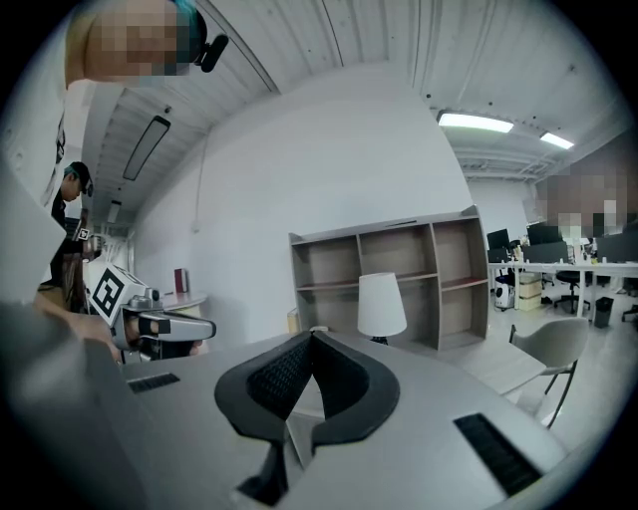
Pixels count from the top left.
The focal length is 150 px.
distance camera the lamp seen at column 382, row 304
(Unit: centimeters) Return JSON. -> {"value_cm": 42.6}
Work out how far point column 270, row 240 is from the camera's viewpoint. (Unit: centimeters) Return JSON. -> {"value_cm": 91.7}
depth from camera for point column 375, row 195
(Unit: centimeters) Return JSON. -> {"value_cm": 74.4}
